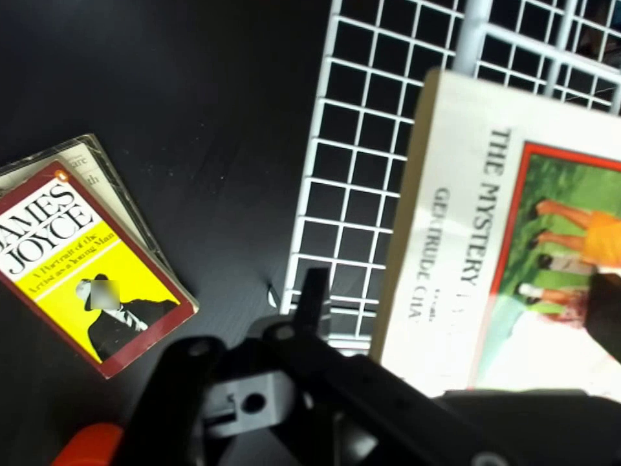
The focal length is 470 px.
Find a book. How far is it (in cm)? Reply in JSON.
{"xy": [48, 238], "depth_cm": 41.9}
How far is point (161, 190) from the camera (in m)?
0.47
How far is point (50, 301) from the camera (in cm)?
42.8
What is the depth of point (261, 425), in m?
0.12
